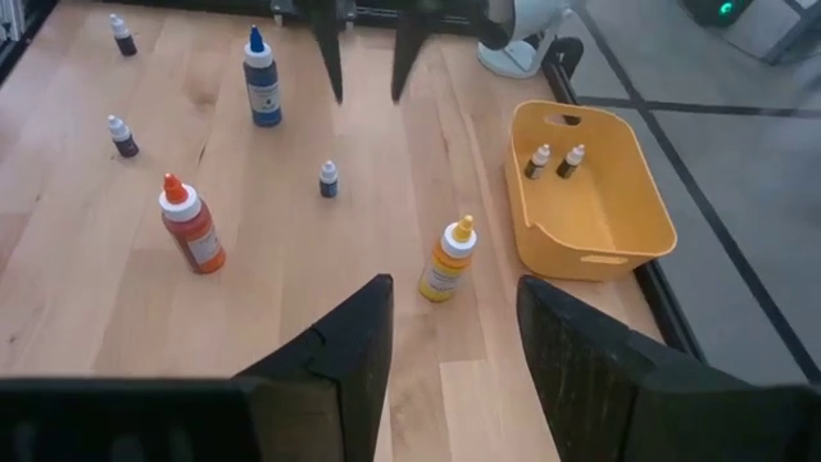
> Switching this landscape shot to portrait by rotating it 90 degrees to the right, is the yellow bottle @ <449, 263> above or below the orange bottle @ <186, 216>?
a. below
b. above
a. below
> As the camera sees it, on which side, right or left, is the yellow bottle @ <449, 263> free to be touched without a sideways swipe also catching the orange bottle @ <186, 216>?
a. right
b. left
a. right
